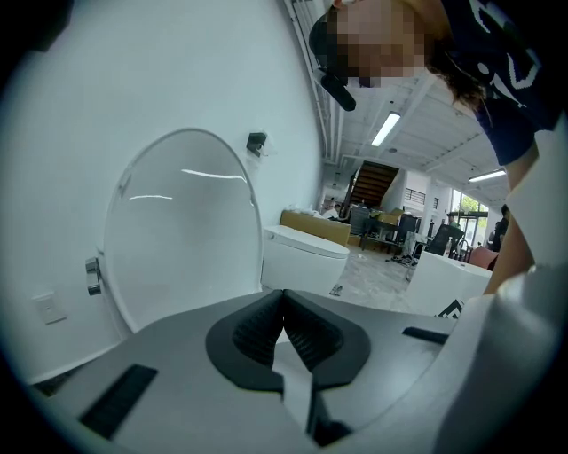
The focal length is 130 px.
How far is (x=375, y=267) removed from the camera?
216.7 cm

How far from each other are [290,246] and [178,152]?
2.927 ft

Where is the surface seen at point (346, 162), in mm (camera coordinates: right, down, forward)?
(2169, -2159, 4137)

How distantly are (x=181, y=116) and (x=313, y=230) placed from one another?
1476 mm

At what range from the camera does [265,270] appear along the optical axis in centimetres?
112.5

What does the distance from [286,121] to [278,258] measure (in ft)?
4.408

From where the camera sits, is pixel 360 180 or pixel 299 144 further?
pixel 360 180

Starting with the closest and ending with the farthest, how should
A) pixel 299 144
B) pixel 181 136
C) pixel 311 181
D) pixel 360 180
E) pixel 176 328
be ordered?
pixel 176 328 → pixel 181 136 → pixel 299 144 → pixel 311 181 → pixel 360 180

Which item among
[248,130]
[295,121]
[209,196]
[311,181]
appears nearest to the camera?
[209,196]

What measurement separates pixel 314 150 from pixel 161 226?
3.035 metres

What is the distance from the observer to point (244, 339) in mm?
61

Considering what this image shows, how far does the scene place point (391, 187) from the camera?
12.804 feet

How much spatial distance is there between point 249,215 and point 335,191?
4745 mm

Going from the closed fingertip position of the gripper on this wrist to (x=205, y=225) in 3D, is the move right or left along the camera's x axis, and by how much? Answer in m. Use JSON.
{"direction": "left", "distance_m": 0.174}

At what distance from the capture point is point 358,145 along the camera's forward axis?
3.274 metres

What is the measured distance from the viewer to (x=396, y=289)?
4.663 ft

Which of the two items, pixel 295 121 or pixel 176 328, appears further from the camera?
pixel 295 121

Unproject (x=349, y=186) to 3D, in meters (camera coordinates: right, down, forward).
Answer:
(2.301, -1.354, 4.339)

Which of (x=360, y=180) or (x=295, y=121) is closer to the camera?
(x=295, y=121)

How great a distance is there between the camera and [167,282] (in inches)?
6.86

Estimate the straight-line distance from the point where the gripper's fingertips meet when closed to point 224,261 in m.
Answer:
0.249

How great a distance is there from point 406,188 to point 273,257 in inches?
199.25

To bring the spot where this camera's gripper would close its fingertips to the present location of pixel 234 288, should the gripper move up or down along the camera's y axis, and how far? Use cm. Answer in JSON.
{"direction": "down", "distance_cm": 11.6}

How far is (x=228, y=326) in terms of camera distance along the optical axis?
55 millimetres

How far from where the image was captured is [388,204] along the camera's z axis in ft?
13.197

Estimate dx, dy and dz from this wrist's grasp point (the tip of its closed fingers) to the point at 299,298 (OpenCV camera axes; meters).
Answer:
(0.003, -0.001, -0.021)

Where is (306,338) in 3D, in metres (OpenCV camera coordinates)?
(0.015, 0.077, 0.074)
